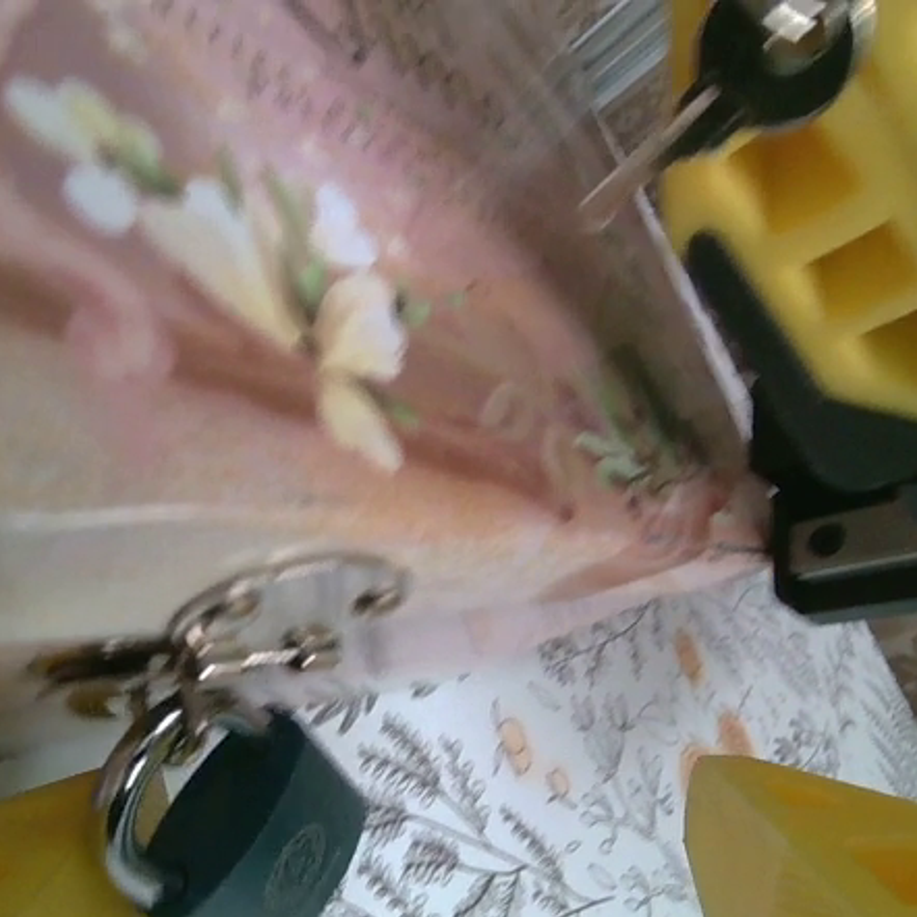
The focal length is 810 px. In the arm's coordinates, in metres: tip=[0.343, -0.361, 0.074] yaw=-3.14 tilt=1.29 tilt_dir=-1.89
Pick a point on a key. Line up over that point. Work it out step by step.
Key: pixel (656, 156)
Spot straight below the gripper: (381, 811)
Gap right in the image: about -0.022 m (measured in the arm's xy plane; from this camera angle, the point appears right of the landing spot)
Gap up in the image: about 0.046 m
Image right, in the arm's axes = (cos(yaw), sin(yaw)) = (cos(-3.14), sin(-3.14)) = (-1.000, -0.002)
Image up, in the arm's axes = (-sin(yaw), cos(yaw)) = (0.002, -1.000)
Move = gap right * image right + gap up * image up = -0.022 * (-1.000, -0.002) + 0.046 * (0.002, -1.000) = (0.022, -0.046) m
Goal = tip + move = (0.343, -0.361) + (0.022, -0.046) = (0.365, -0.407) m
Distance to move = sqrt(0.022^2 + (-0.046)^2) = 0.051 m
Lined up to begin with (within 0.02 m)? 0.051 >= 0.02, so no
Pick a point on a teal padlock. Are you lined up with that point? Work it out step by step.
Teal padlock: pixel (243, 841)
Spot straight below the gripper: (381, 811)
Gap right in the image: about -0.021 m
Gap up in the image: about -0.008 m
Image right, in the arm's axes = (cos(yaw), sin(yaw)) = (cos(-3.14), sin(-3.14)) = (-1.000, -0.002)
Image up, in the arm's axes = (-sin(yaw), cos(yaw)) = (0.002, -1.000)
Move = gap right * image right + gap up * image up = -0.021 * (-1.000, -0.002) + (-0.008) * (0.002, -1.000) = (0.021, 0.008) m
Goal = tip + move = (0.343, -0.361) + (0.021, 0.008) = (0.364, -0.353) m
Distance to move = sqrt(0.021^2 + 0.008^2) = 0.022 m
Lined up (within 0.02 m)? 0.022 >= 0.02, so no
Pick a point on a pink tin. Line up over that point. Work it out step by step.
Pink tin: pixel (160, 353)
Spot straight below the gripper: (381, 811)
Gap right in the image: about -0.055 m
Gap up in the image: about 0.007 m
Image right, in the arm's axes = (cos(yaw), sin(yaw)) = (cos(-3.14), sin(-3.14)) = (-1.000, -0.002)
Image up, in the arm's axes = (-sin(yaw), cos(yaw)) = (0.002, -1.000)
Move = gap right * image right + gap up * image up = -0.055 * (-1.000, -0.002) + 0.007 * (0.002, -1.000) = (0.055, -0.007) m
Goal = tip + move = (0.343, -0.361) + (0.055, -0.007) = (0.398, -0.368) m
Distance to move = sqrt(0.055^2 + (-0.007)^2) = 0.055 m
Lined up to begin with (within 0.02 m)? 0.055 >= 0.02, so no
